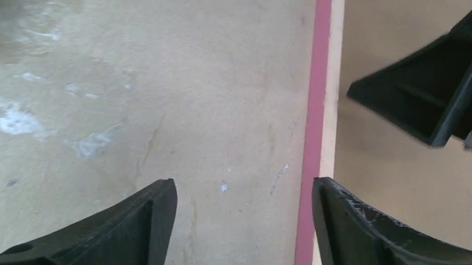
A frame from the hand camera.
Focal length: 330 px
> Work out how far the gripper fingertips are from the brown backing board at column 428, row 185.
28.9 cm
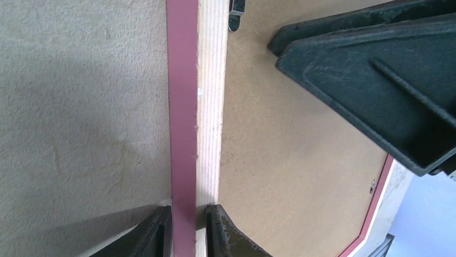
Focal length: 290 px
> Work out how far the gripper fingertips are from the brown backing board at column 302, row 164.
12.2 cm
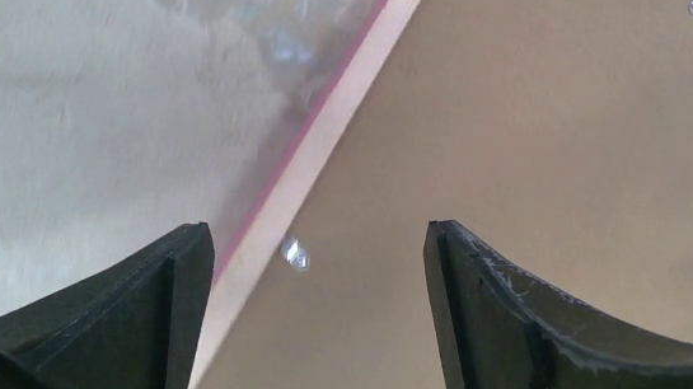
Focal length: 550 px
> Work out how far the gripper fingertips are from the brown backing board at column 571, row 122.
23.8 cm
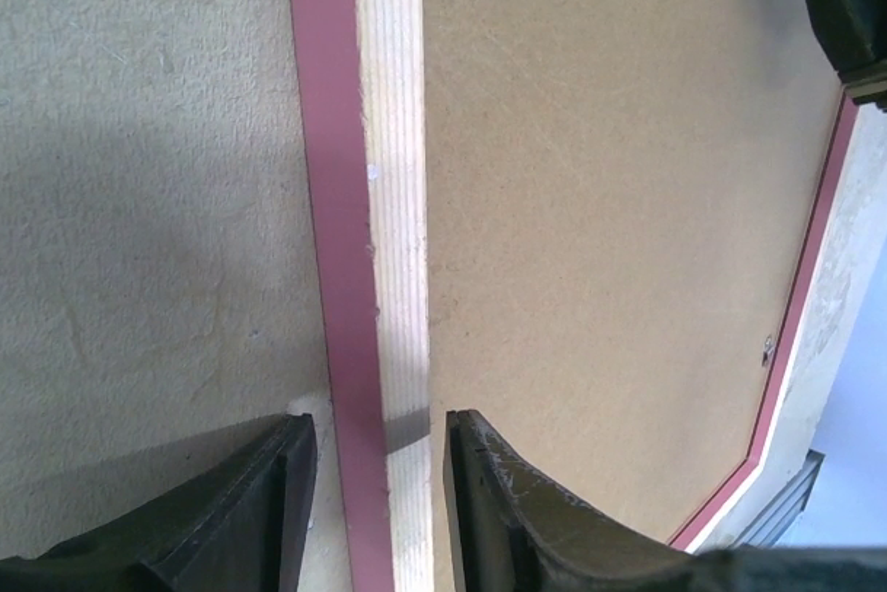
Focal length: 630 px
> Work out how far the gripper fingertips are from the brown backing board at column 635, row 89.
14.0 cm
